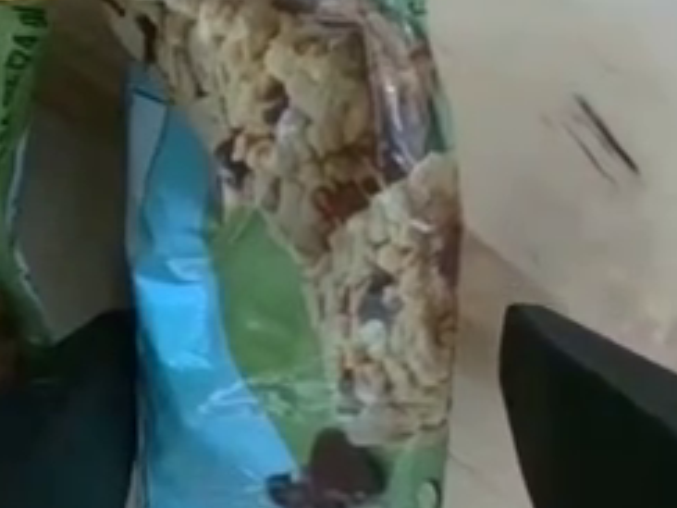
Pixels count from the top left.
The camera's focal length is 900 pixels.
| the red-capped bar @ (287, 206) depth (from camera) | 7.7 cm |
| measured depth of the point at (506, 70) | 10.3 cm |
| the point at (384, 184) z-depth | 7.7 cm |
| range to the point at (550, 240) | 11.2 cm |
